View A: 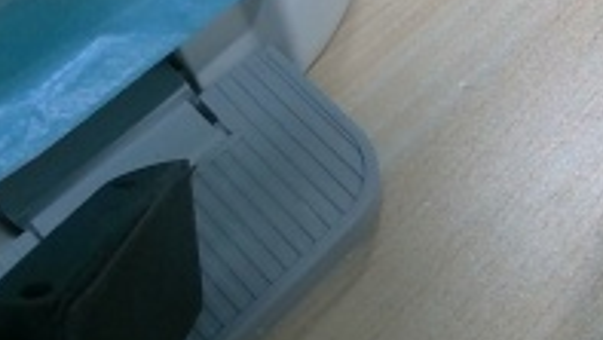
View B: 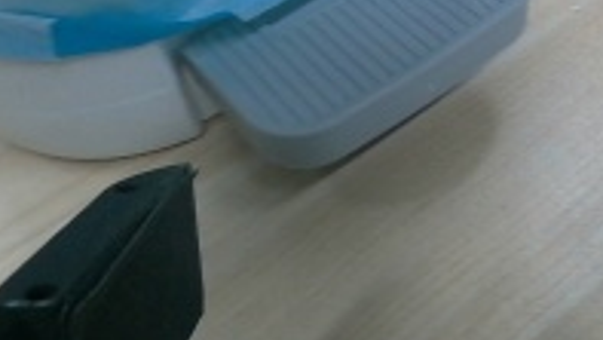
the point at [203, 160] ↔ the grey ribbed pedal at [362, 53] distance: 0.05 m
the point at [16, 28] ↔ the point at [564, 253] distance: 0.11 m
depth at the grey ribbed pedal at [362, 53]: 0.13 m
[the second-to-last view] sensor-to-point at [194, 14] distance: 0.10 m
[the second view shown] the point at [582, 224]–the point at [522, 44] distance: 0.05 m
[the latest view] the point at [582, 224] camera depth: 0.14 m
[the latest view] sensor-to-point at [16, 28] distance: 0.12 m
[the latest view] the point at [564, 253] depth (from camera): 0.13 m
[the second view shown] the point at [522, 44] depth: 0.17 m
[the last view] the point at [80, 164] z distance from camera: 0.17 m
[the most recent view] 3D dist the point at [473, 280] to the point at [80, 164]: 0.10 m
